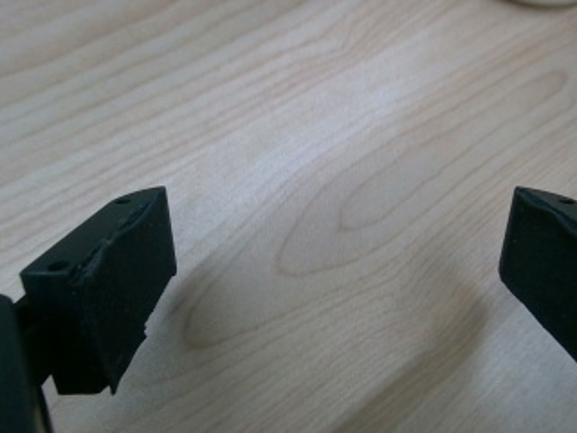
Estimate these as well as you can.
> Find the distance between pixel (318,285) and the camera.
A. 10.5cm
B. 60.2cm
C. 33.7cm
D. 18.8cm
A. 10.5cm
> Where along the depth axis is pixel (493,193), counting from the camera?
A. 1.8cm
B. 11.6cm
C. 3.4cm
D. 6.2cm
B. 11.6cm
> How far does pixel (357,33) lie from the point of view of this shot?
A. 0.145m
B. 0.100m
A. 0.145m
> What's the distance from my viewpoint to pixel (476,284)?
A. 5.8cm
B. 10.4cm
B. 10.4cm
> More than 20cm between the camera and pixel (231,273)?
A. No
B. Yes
A. No
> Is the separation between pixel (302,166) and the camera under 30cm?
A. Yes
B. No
A. Yes
